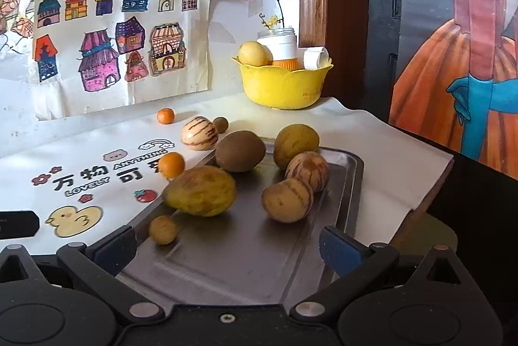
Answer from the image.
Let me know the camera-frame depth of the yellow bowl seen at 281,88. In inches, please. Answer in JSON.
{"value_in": 20.4}

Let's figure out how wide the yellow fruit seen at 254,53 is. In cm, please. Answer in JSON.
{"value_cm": 5.8}

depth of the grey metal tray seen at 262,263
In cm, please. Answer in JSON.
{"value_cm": 23.5}

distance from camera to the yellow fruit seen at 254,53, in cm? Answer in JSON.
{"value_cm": 50.2}

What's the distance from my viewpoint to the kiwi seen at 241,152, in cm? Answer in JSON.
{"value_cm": 34.8}

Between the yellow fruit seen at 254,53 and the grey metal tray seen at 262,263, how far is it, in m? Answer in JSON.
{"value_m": 0.393}

